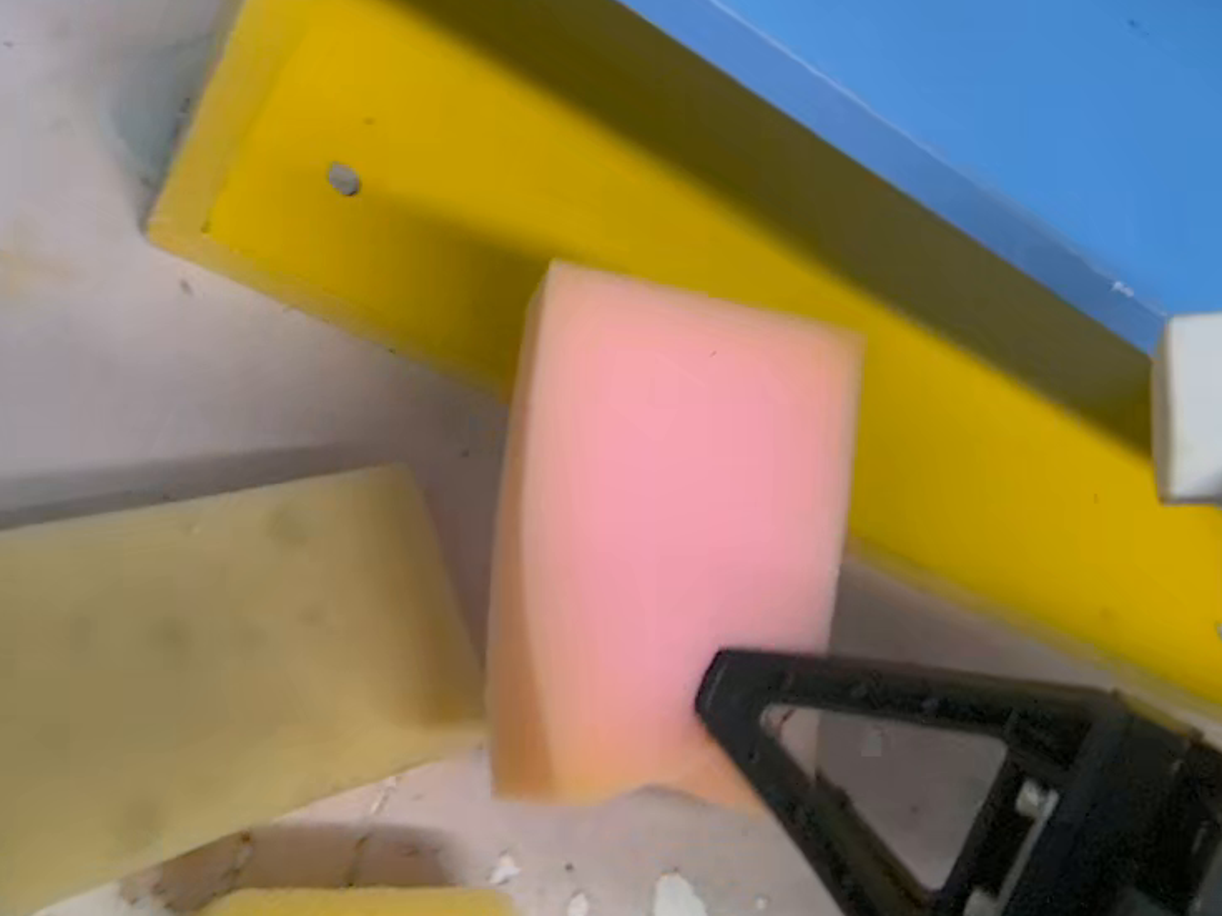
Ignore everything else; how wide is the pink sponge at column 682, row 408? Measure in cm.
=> 7.0cm
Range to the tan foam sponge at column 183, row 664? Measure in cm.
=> 23.9cm
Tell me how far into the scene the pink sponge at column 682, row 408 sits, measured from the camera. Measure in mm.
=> 220mm
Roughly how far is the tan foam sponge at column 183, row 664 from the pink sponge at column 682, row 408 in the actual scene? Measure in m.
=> 0.117m
